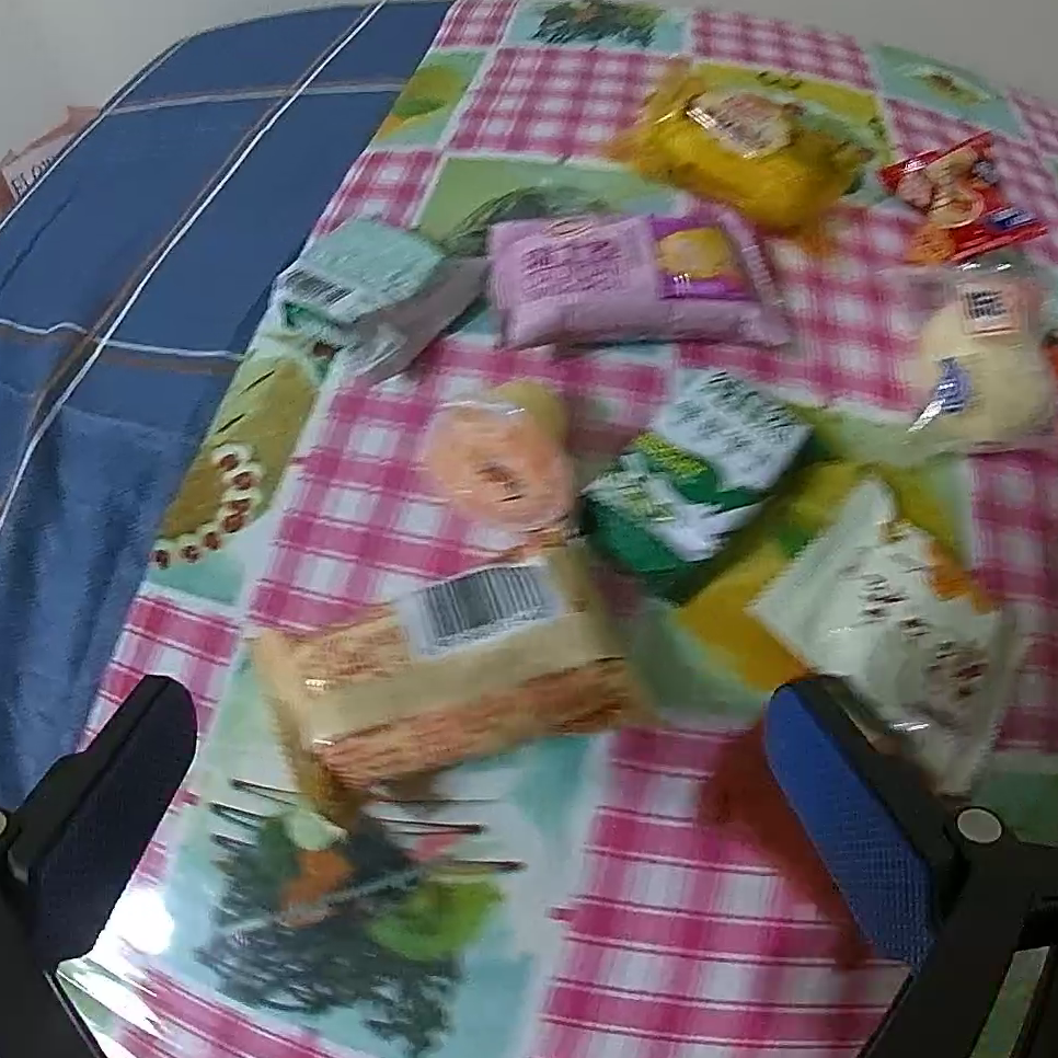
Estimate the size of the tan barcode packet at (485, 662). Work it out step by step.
Physical span: about 9.3 cm
Endpoints: (277, 717), (612, 629)
Apparent span = sqrt((612 - 277)^2 + (717 - 629)^2) = 346 px
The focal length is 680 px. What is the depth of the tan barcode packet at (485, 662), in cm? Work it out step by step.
Distance from the camera = focal length * physical span / apparent span = 680 * 9.3 / 346 = 18.3 cm
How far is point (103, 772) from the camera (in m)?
0.074
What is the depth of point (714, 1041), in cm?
13.2
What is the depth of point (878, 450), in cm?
21.6
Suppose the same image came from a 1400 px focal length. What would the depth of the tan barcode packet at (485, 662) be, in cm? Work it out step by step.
Distance from the camera = focal length * physical span / apparent span = 1400 * 9.3 / 346 = 37.6 cm
